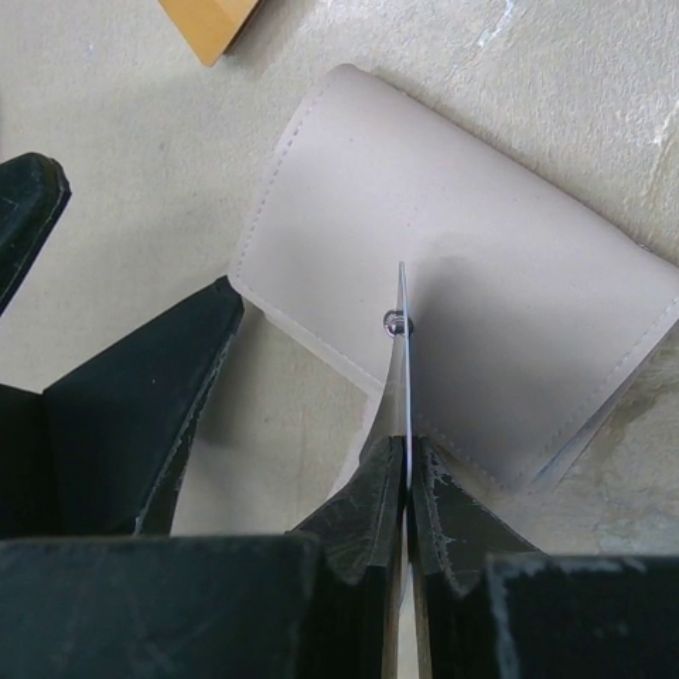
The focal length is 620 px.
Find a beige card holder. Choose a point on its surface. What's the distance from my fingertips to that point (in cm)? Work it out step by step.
Where the fingertips would meet: at (408, 457), depth ≈ 14.8 cm
Beige card holder: at (484, 318), depth ≈ 15.3 cm
Ahead = object depth - fingertip depth = 15.3 - 14.8 = 0.5 cm
Right of the fingertips ≈ 1.9 cm
Down from the fingertips ≈ -3.3 cm
Total distance = sqrt(ahead^2 + right^2 + down^2) = sqrt(0.5^2 + 1.9^2 + (-3.3)^2) = 3.8 cm
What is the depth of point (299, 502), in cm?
21.9
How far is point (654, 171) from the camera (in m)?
0.140
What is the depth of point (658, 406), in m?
0.153
